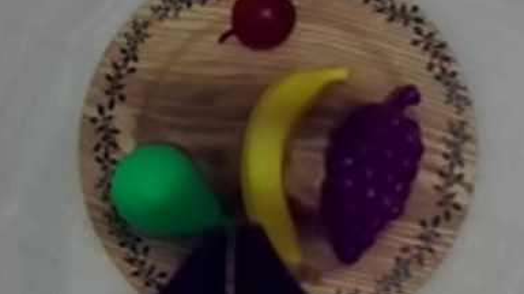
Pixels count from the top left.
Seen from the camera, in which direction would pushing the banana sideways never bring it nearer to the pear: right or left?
right
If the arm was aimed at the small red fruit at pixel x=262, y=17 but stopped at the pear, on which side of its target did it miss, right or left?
left
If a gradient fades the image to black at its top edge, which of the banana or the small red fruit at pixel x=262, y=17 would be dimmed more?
the small red fruit
